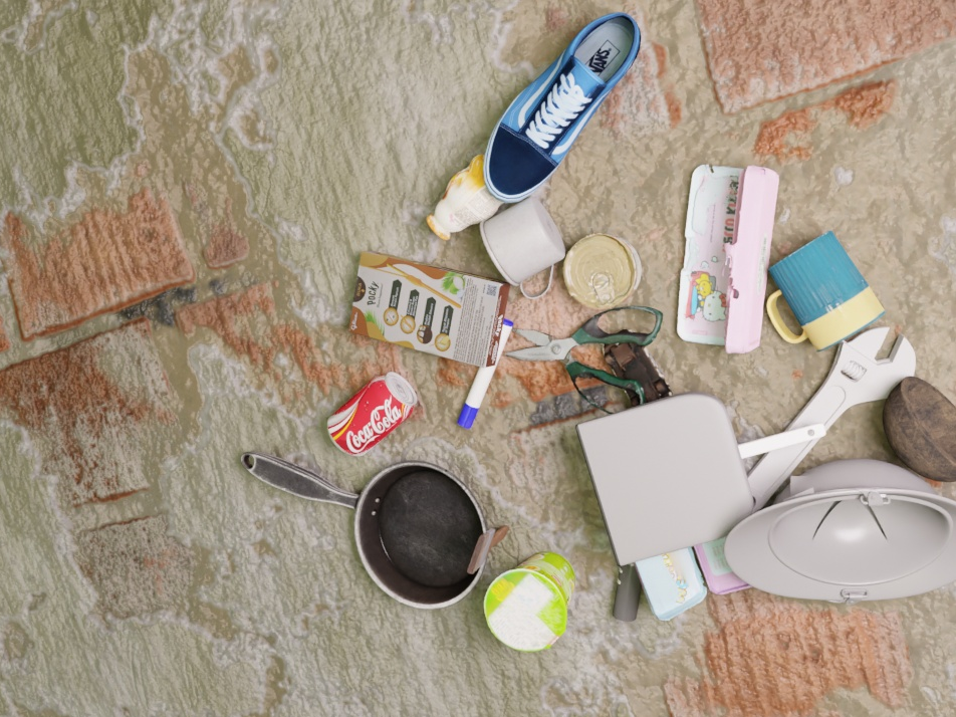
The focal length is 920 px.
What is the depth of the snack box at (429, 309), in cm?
110.7
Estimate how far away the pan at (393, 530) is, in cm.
116.5
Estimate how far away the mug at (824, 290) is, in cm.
99.7
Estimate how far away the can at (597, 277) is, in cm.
105.8
